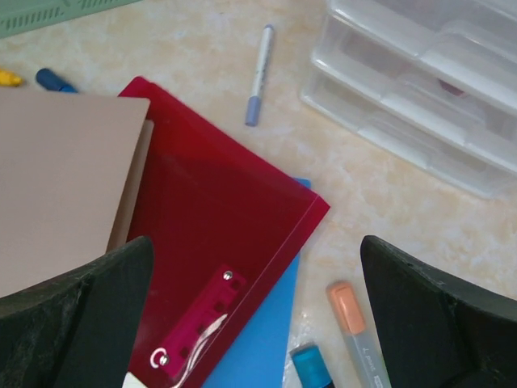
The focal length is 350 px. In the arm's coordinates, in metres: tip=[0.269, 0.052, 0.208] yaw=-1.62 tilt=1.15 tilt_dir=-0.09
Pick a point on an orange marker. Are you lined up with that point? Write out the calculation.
Orange marker: pixel (369, 364)
Going straight down, the gripper lands at: (245, 272)
Error right in the image ≈ 0.113 m
Error up in the image ≈ -0.081 m
Image right, in the arm's axes = (cos(yaw), sin(yaw)) = (cos(-1.62), sin(-1.62)) = (-0.049, -0.999)
Image up, in the arm's axes = (-sin(yaw), cos(yaw)) = (0.999, -0.049)
Move = error right × image right + error up × image up = 0.113 × (-0.049, -0.999) + (-0.081) × (0.999, -0.049) = (-0.086, -0.109) m
Goal = tip + move = (0.269, 0.052) + (-0.086, -0.109) = (0.183, -0.057) m
Length of the move = √((-0.086)² + (-0.109)²) = 0.139 m
Lined up (within 0.02 m)? 0.139 ≥ 0.02, so no
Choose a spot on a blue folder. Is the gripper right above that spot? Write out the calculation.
Blue folder: pixel (250, 367)
Going straight down, the gripper lands at: (245, 272)
Error right in the image ≈ 0.005 m
Error up in the image ≈ -0.081 m
Image right, in the arm's axes = (cos(yaw), sin(yaw)) = (cos(-1.62), sin(-1.62)) = (-0.049, -0.999)
Image up, in the arm's axes = (-sin(yaw), cos(yaw)) = (0.999, -0.049)
Move = error right × image right + error up × image up = 0.005 × (-0.049, -0.999) + (-0.081) × (0.999, -0.049) = (-0.081, -0.001) m
Goal = tip + move = (0.269, 0.052) + (-0.081, -0.001) = (0.188, 0.051) m
Length of the move = √((-0.081)² + (-0.001)²) = 0.081 m
Lined up (within 0.02 m)? 0.081 ≥ 0.02, so no
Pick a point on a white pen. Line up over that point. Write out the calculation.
White pen: pixel (266, 38)
Going straight down, the gripper lands at: (245, 272)
Error right in the image ≈ 0.020 m
Error up in the image ≈ 0.256 m
Image right, in the arm's axes = (cos(yaw), sin(yaw)) = (cos(-1.62), sin(-1.62)) = (-0.049, -0.999)
Image up, in the arm's axes = (-sin(yaw), cos(yaw)) = (0.999, -0.049)
Move = error right × image right + error up × image up = 0.020 × (-0.049, -0.999) + 0.256 × (0.999, -0.049) = (0.255, -0.033) m
Goal = tip + move = (0.269, 0.052) + (0.255, -0.033) = (0.524, 0.019) m
Length of the move = √(0.255² + (-0.033)²) = 0.257 m
Lined up before moving (within 0.02 m)? 0.257 ≥ 0.02, so no
